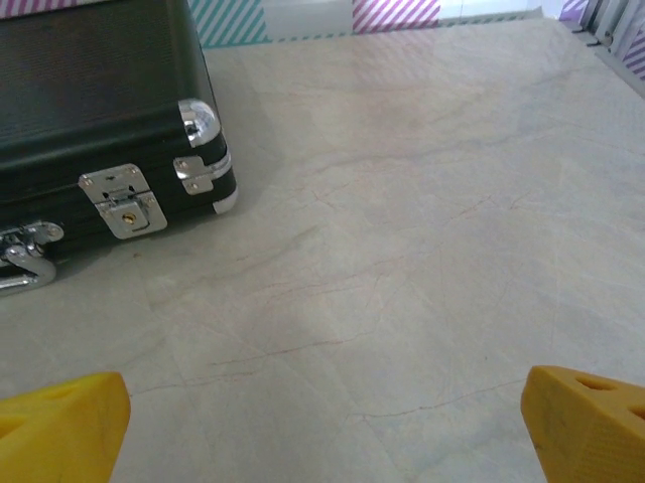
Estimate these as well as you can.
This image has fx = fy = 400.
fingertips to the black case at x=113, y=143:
145mm
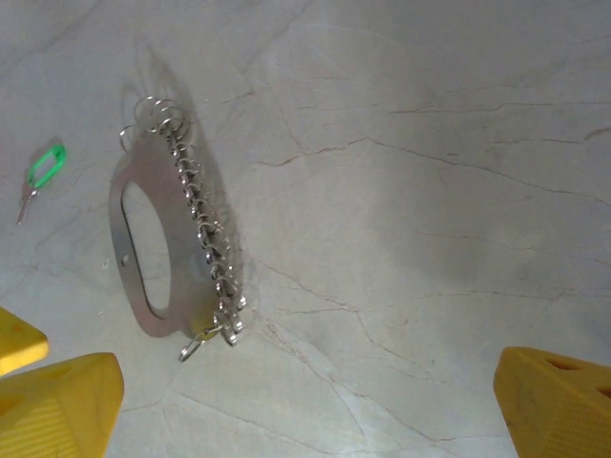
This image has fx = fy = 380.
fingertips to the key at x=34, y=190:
338mm
